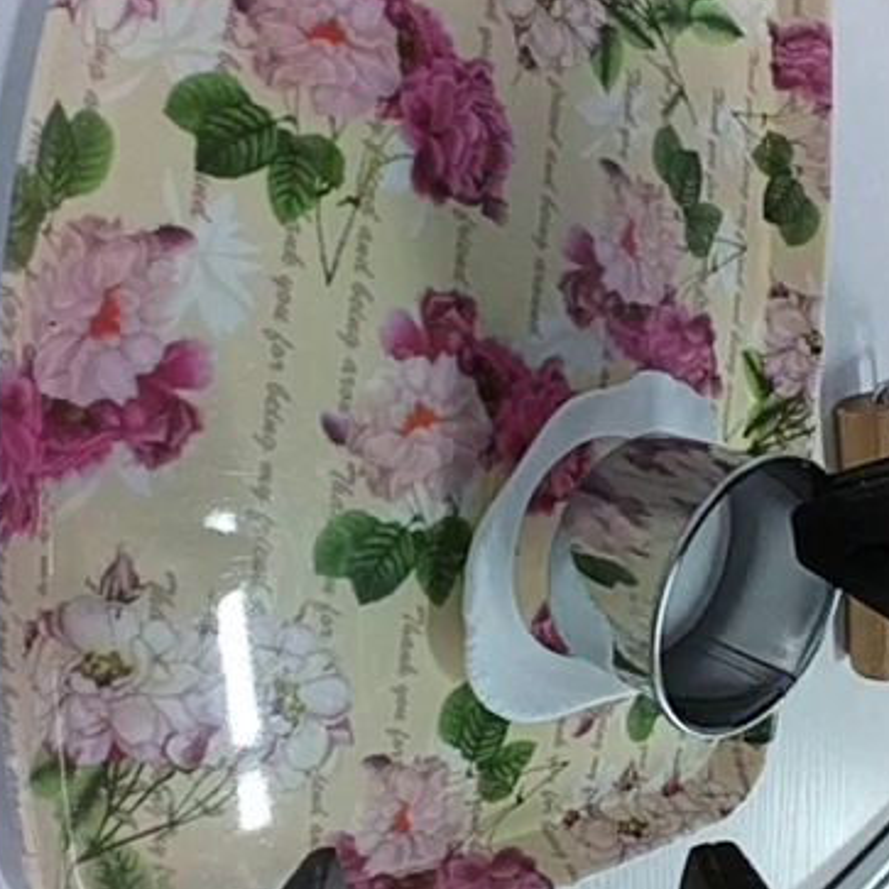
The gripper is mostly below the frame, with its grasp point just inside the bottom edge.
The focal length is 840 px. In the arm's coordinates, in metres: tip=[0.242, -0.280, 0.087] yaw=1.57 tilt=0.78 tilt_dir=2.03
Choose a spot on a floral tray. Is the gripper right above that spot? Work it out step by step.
Floral tray: pixel (395, 170)
Going straight down, the gripper lands at: (256, 690)
Gap right in the picture ≈ 0.032 m
Gap up in the picture ≈ 0.102 m
Picture right, in the arm's axes = (cos(yaw), sin(yaw)) = (cos(1.57), sin(1.57)) = (0.001, 1.000)
Picture up, in the arm's axes = (-sin(yaw), cos(yaw)) = (-1.000, 0.001)
Move = gap right × picture right + gap up × picture up = 0.032 × (0.001, 1.000) + 0.102 × (-1.000, 0.001) = (-0.102, 0.032) m
New position = tip + move = (0.242, -0.280) + (-0.102, 0.032) = (0.140, -0.248) m
Length of the move = √((-0.102)² + 0.032²) = 0.107 m
Lined up (within 0.02 m)? 0.107 ≥ 0.02, so no
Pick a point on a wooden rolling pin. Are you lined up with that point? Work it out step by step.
Wooden rolling pin: pixel (875, 422)
Going straight down, the gripper lands at: (256, 690)
Gap right in the picture ≈ 0.200 m
Gap up in the picture ≈ 0.044 m
Picture right, in the arm's axes = (cos(yaw), sin(yaw)) = (cos(1.57), sin(1.57)) = (0.001, 1.000)
Picture up, in the arm's axes = (-sin(yaw), cos(yaw)) = (-1.000, 0.001)
Move = gap right × picture right + gap up × picture up = 0.200 × (0.001, 1.000) + 0.044 × (-1.000, 0.001) = (-0.044, 0.200) m
New position = tip + move = (0.242, -0.280) + (-0.044, 0.200) = (0.198, -0.080) m
Length of the move = √((-0.044)² + 0.200²) = 0.205 m
Lined up (within 0.02 m)? 0.205 ≥ 0.02, so no
